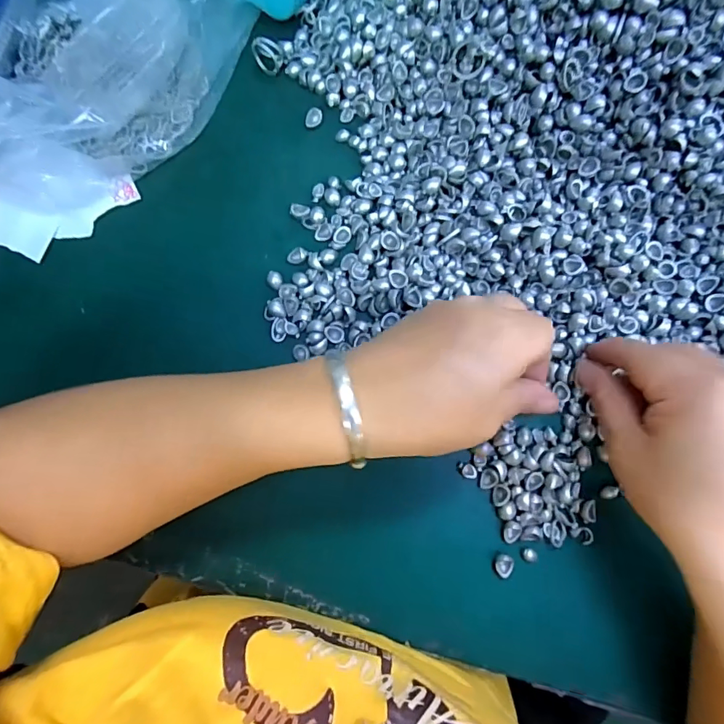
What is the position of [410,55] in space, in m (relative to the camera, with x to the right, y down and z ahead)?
(0.031, -0.194, 0.286)

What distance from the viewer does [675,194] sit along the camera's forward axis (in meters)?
0.27

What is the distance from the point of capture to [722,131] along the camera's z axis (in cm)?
25.7

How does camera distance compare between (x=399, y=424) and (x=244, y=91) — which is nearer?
(x=399, y=424)

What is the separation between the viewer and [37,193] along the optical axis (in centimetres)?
28.6

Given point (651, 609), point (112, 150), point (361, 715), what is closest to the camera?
point (361, 715)

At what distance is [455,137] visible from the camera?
0.28 m

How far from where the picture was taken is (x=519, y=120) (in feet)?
0.91

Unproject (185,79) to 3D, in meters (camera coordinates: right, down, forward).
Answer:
(-0.116, -0.186, 0.298)

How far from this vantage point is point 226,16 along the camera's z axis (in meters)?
0.30

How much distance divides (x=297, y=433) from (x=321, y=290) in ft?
0.37

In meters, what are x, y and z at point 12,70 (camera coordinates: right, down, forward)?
(-0.225, -0.188, 0.290)

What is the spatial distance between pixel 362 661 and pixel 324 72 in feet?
1.11

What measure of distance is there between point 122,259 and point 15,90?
10.4 cm

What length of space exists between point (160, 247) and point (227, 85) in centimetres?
12.0

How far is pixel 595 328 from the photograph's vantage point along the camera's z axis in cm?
26.9

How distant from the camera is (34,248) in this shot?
291 mm

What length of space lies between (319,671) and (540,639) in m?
0.14

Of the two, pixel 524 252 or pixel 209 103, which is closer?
pixel 524 252

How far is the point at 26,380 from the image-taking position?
0.28m

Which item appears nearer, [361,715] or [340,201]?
[361,715]

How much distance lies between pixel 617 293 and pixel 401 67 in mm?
194

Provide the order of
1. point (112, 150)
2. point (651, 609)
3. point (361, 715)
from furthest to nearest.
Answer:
point (112, 150), point (651, 609), point (361, 715)
